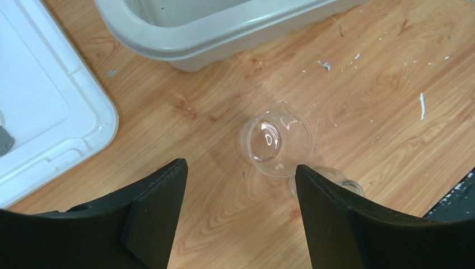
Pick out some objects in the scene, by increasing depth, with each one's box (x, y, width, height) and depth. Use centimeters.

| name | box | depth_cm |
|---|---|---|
| gray object | [0, 126, 15, 30] | 22.4 |
| white plastic tray | [0, 0, 118, 207] | 23.0 |
| clear glass cup | [239, 103, 75, 75] | 27.0 |

